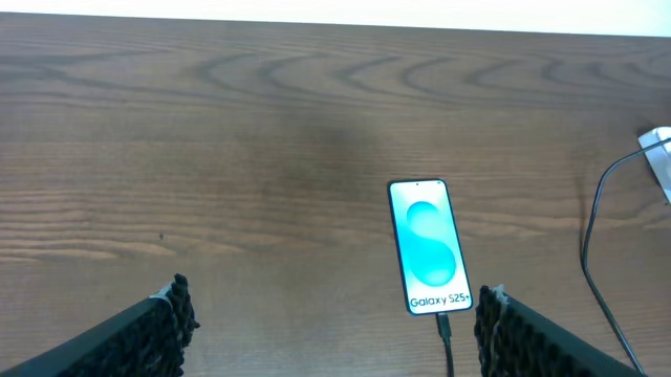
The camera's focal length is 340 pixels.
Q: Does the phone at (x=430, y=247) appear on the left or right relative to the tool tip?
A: right
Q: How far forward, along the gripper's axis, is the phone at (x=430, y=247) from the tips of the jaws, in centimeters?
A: approx. 25.5 centimeters
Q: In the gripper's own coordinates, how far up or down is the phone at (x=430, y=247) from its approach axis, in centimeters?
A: down by 16.4 centimeters
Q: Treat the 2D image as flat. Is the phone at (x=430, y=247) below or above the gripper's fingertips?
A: above
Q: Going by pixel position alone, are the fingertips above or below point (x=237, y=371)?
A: above
